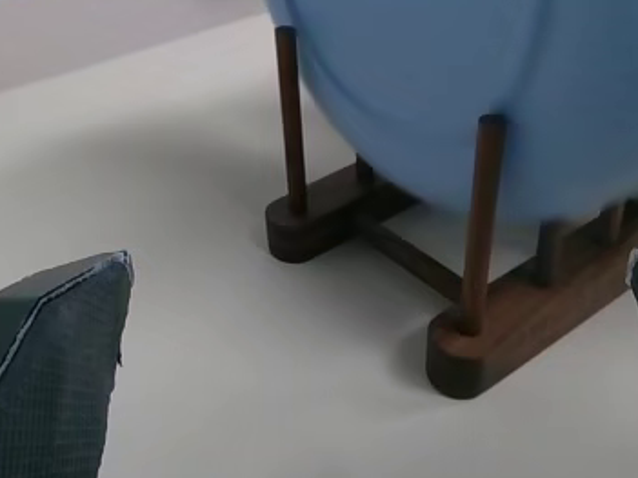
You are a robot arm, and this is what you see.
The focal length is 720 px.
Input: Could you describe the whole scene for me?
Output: A dark brown wooden stand with upright rods rests on a plain, pale surface, and a rounded light blue object sits in it, partly cut off by the top of the picture. At the lower left, a dark, fabric-like gripper finger with a pale frayed edge reaches into view. A bit of something dark also shows at the right edge.
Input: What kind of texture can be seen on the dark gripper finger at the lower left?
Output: A fine, woven-looking grid
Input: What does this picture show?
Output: It shows a dark wooden rack with upright pegs on a pale surface, holding something smooth, rounded and blue.
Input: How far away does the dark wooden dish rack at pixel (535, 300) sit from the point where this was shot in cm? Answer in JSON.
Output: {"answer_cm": 24.3}
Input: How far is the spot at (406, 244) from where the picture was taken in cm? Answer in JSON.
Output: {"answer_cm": 27.8}
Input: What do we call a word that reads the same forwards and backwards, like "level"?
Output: A word that reads the same in both directions is called a palindrome.
